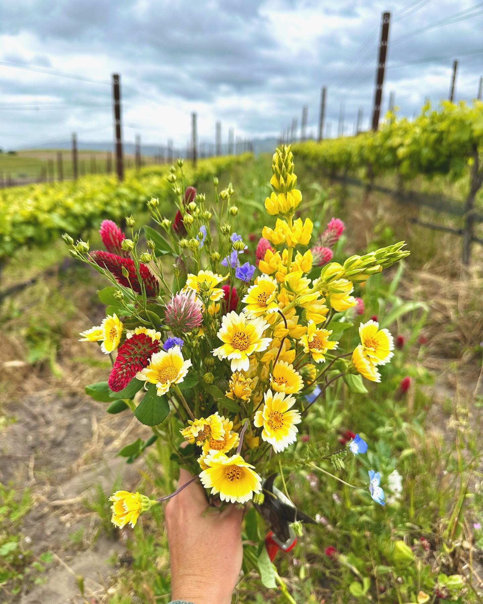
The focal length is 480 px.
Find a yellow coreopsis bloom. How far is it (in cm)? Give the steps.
Location: (230, 477)
Opposite edges: (204, 461), (259, 492)
Apparent size = sqrt((259 - 204)^2 + (492 - 461)^2) = 63 px
Real size ≈ 5.4 cm
Distance = focal length * real size / apparent size = 480 * 5.4 / 63 = 41.1 cm
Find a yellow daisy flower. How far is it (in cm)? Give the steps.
Location: (277, 420)
Opposite edges: (275, 392), (280, 450)
Apparent size = sqrt((280 - 275)^2 + (450 - 392)^2) = 58 px
Real size ≈ 5.2 cm
Distance = focal length * real size / apparent size = 480 * 5.2 / 58 = 43.0 cm
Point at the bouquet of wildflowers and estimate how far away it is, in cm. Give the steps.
Location: (230, 339)
Opposite edges: (230, 185), (230, 499)
Apparent size = 499 - 185 = 314 px
Real size ≈ 29.2 cm
Distance = focal length * real size / apparent size = 480 * 29.2 / 314 = 44.6 cm
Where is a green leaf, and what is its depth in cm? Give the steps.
Location: (152, 407)
Opposite edges: (148, 425), (155, 384)
Apparent size = sqrt((155 - 148)^2 + (425 - 384)^2) = 42 px
Real size ≈ 3.7 cm
Distance = focal length * real size / apparent size = 480 * 3.7 / 42 = 42.3 cm
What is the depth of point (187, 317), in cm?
41.4
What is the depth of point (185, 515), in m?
0.520
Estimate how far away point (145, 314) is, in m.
0.456
